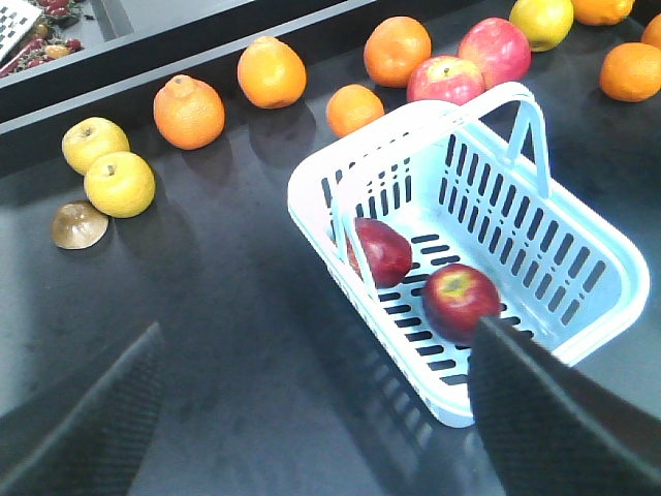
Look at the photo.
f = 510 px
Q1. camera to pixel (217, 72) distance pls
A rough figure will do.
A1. Approx. 75cm.

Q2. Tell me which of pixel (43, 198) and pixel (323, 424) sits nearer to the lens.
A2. Pixel (323, 424).

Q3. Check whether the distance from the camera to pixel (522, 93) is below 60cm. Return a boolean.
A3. True

